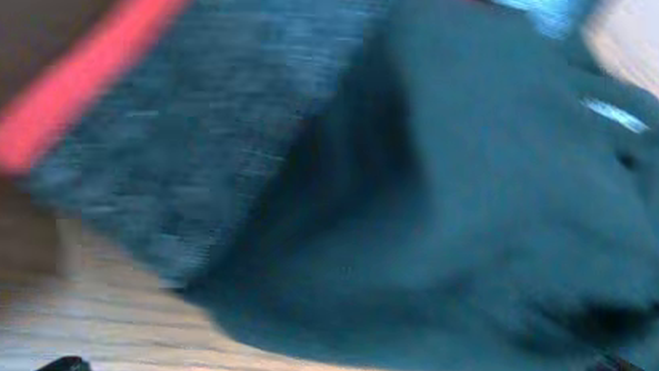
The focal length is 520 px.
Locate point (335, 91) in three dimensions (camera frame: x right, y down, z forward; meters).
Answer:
(0.001, -0.021, 0.119)

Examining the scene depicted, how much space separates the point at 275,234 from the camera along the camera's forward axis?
0.119m

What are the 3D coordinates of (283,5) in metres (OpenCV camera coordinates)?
(-0.010, -0.038, 0.111)

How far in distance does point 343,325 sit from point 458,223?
0.043 metres

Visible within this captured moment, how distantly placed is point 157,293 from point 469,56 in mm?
102

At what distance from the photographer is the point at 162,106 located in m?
0.102

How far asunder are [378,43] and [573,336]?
0.187 m

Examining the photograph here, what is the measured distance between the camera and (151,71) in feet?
0.333

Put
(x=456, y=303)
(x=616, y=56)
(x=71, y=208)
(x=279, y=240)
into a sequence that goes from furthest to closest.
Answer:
(x=616, y=56) → (x=456, y=303) → (x=279, y=240) → (x=71, y=208)

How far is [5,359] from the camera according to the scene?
113mm

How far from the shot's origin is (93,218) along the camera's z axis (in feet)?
0.329

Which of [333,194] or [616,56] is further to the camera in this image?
[616,56]

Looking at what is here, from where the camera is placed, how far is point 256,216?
115 millimetres

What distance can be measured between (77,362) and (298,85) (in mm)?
69

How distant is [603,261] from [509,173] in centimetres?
12.6

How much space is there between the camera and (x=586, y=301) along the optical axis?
24.7cm

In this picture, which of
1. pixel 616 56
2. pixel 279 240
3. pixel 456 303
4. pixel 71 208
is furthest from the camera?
pixel 616 56

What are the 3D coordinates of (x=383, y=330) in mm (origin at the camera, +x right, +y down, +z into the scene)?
(16, 42, 149)

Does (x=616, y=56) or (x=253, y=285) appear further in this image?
(x=616, y=56)

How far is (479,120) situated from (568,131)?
0.170ft

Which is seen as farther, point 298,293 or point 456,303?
point 456,303

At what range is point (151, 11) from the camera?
105 mm

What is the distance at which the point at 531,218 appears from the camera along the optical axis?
184 mm
